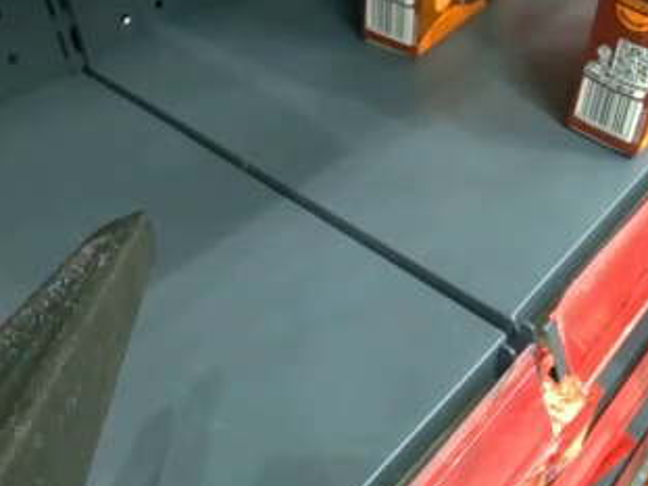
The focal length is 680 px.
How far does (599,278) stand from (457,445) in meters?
0.111

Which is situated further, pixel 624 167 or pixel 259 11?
pixel 259 11

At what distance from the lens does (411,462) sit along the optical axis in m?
0.226

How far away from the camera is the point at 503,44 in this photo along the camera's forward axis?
0.408m

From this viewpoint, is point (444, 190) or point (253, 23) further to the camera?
point (253, 23)

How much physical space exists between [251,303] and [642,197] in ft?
0.672

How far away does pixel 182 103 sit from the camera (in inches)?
14.33

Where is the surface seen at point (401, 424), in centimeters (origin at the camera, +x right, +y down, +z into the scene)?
(2.7, 6.2, 22.9)

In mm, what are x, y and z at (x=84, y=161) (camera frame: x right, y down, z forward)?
(-113, -38, 334)

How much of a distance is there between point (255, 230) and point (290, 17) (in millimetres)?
183

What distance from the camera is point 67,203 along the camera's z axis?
313mm

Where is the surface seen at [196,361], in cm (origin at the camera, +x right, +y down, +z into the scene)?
(-4.6, 4.4, 24.9)

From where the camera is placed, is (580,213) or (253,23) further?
(253,23)

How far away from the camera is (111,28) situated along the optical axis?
0.392 meters

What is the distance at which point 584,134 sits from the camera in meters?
0.351

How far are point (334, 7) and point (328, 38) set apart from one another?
0.034m

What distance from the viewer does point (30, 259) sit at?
29.0 cm

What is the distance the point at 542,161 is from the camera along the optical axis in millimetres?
338

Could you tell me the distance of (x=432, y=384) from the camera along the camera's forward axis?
240mm

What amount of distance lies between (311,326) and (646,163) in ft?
0.649

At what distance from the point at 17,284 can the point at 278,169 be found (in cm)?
12.2
